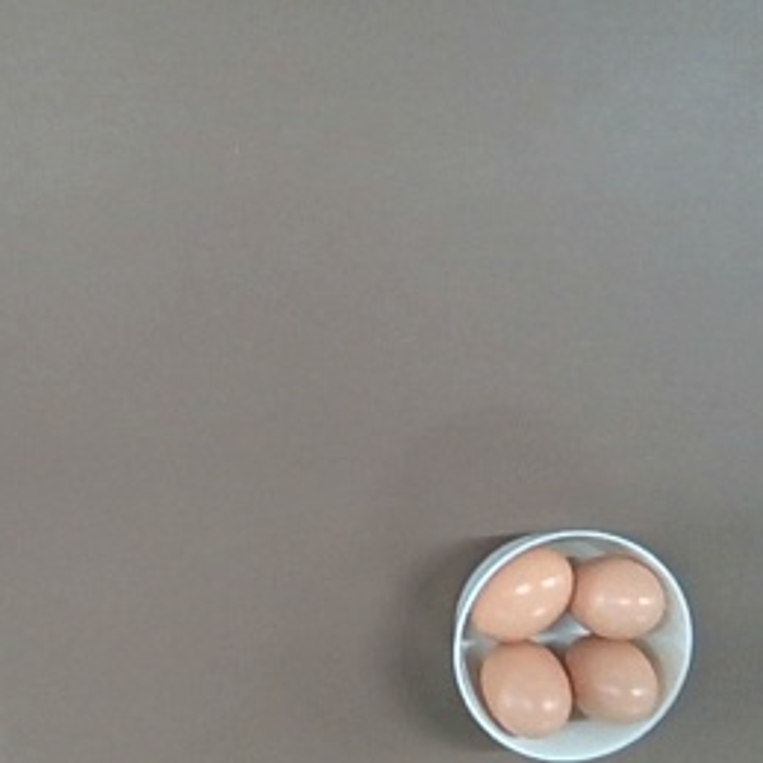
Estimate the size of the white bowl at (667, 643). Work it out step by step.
Physical size ≈ 11.6 cm
Edge pixels: (455, 646), (690, 646)
Apparent size = 690 - 455 = 235 px
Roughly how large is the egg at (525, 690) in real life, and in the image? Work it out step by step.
Physical size ≈ 4.7 cm
Edge pixels: (516, 643), (535, 738)
Apparent size = sqrt((535 - 516)^2 + (738 - 643)^2) = 97 px
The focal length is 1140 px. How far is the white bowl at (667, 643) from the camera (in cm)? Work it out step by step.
Distance = focal length * physical size / apparent size = 1140 * 11.6 / 235 = 56.3 cm
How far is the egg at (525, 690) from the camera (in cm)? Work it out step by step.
Distance = focal length * physical size / apparent size = 1140 * 4.7 / 97 = 55.2 cm
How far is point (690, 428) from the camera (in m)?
0.590
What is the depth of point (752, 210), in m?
0.574
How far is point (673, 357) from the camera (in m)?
0.584
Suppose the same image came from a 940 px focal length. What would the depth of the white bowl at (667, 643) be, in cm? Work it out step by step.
Distance = focal length * physical size / apparent size = 940 * 11.6 / 235 = 46.4 cm
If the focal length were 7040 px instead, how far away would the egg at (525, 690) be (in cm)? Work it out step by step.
Distance = focal length * physical size / apparent size = 7040 * 4.7 / 97 = 341.1 cm
